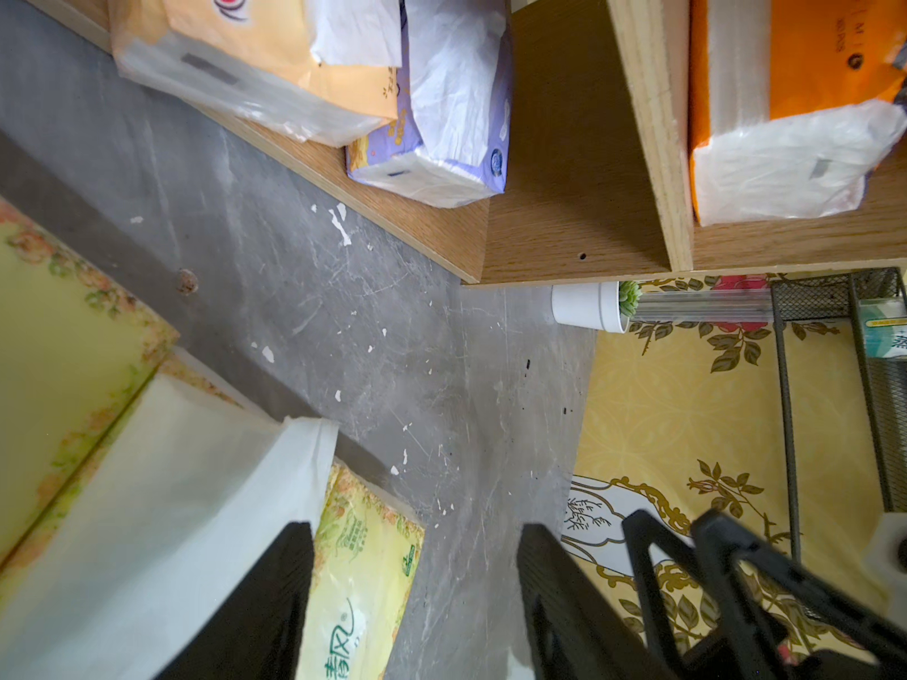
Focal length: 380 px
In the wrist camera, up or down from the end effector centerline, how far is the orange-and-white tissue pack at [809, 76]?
up 4.1 inches
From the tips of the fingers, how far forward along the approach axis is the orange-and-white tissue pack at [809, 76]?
4.7 inches
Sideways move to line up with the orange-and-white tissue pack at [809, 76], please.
right 6.4 inches
